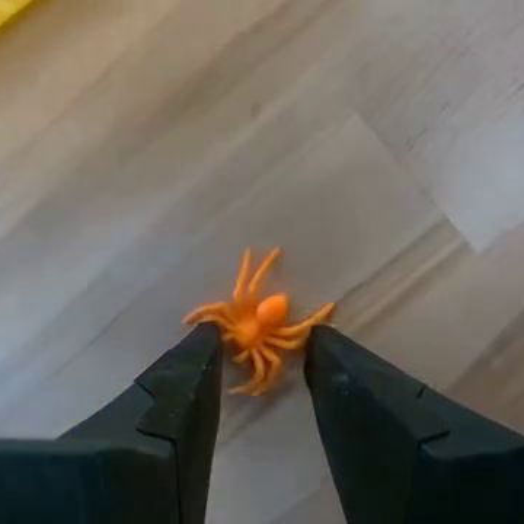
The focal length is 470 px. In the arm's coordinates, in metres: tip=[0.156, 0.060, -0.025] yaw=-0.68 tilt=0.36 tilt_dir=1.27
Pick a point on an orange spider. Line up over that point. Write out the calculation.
Orange spider: pixel (251, 319)
Going straight down, the gripper lands at: (273, 347)
Error right in the image ≈ -0.003 m
Error up in the image ≈ 0.007 m
Image right, in the arm's axes = (cos(yaw), sin(yaw)) = (cos(-0.68), sin(-0.68)) = (0.778, -0.629)
Image up, in the arm's axes = (-sin(yaw), cos(yaw)) = (0.629, 0.778)
Move = error right × image right + error up × image up = -0.003 × (0.778, -0.629) + 0.007 × (0.629, 0.778) = (0.002, 0.007) m
New position = tip + move = (0.156, 0.060) + (0.002, 0.007) = (0.158, 0.067) m
Length of the move = √(0.002² + 0.007²) = 0.007 m
Lined up before moving (within 0.02 m)? 0.007 < 0.02, so yes
